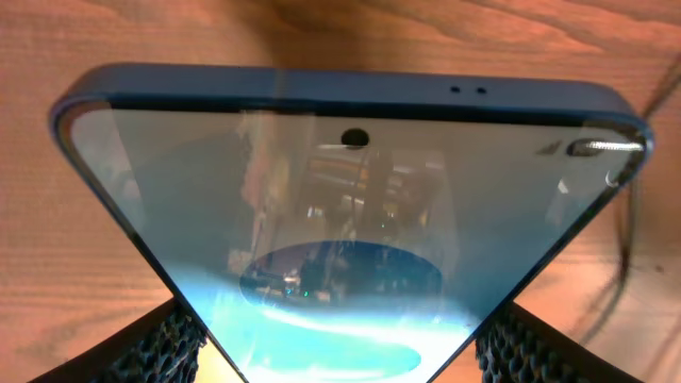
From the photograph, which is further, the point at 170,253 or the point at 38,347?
the point at 38,347

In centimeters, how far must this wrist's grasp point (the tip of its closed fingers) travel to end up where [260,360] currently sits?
2.8

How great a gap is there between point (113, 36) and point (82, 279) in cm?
15.6

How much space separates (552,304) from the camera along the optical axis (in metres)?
0.310

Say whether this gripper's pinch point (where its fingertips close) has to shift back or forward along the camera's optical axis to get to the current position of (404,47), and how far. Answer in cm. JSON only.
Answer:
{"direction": "forward", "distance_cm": 10.8}

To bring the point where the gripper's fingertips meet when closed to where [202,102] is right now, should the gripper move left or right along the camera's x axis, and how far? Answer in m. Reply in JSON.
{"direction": "left", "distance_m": 0.018}

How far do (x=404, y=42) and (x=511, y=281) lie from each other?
16.7 cm

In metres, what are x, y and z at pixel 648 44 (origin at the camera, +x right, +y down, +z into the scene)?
(0.204, -0.099, 0.229)

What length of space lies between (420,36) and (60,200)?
0.771 ft

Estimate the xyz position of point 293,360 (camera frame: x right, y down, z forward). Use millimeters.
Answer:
(-14, 48, 98)

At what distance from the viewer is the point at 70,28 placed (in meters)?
0.172

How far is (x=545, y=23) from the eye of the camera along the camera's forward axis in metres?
0.212

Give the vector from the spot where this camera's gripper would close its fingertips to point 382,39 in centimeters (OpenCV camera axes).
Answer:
(2.4, -12.2, 10.4)

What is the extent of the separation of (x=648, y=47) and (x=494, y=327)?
0.831 feet

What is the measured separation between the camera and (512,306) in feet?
0.276

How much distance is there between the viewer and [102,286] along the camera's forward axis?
231 millimetres

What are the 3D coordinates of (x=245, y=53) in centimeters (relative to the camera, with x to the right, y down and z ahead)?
(-5.4, -7.7, 19.0)

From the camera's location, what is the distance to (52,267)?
220 mm

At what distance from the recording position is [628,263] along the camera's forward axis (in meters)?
0.307

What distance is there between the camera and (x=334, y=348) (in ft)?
0.307

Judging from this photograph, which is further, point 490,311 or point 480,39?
point 480,39

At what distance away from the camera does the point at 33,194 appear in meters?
0.200

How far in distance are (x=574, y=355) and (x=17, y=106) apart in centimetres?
25.7

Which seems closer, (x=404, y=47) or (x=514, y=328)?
(x=514, y=328)

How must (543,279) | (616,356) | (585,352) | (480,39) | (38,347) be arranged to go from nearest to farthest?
(585,352) < (480,39) < (38,347) < (543,279) < (616,356)

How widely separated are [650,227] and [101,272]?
1.414ft

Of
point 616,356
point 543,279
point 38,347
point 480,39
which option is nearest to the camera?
point 480,39
